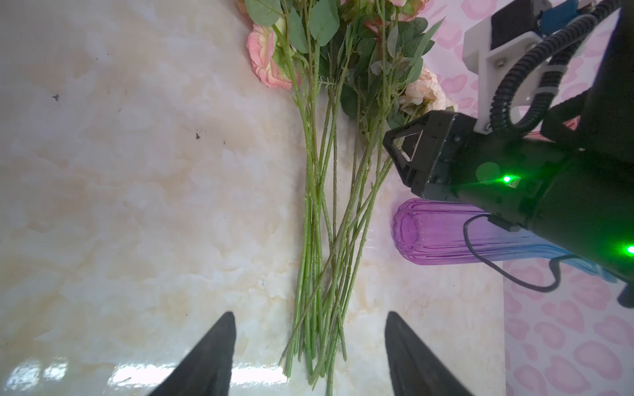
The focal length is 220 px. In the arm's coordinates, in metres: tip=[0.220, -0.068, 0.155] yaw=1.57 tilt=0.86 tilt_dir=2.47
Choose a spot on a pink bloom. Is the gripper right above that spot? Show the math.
Pink bloom: pixel (263, 39)
Spot straight below the gripper: (215, 278)
Offset right in the picture ≈ 0.022 m
Offset up in the picture ≈ 0.225 m
Picture right, in the arm's axes = (cos(yaw), sin(yaw)) = (cos(1.57), sin(1.57)) = (0.001, 1.000)
Picture up, in the arm's axes = (-sin(yaw), cos(yaw)) = (-1.000, 0.001)
Move = offset right * picture right + offset up * picture up = 0.022 * (0.001, 1.000) + 0.225 * (-1.000, 0.001) = (-0.225, 0.022) m
Target = tip + move = (0.220, -0.068) + (-0.225, 0.022) = (-0.005, -0.046) m
Distance to move = sqrt((-0.225)^2 + 0.022^2) = 0.226 m
Lined up (within 0.02 m)? 0.226 >= 0.02, so no
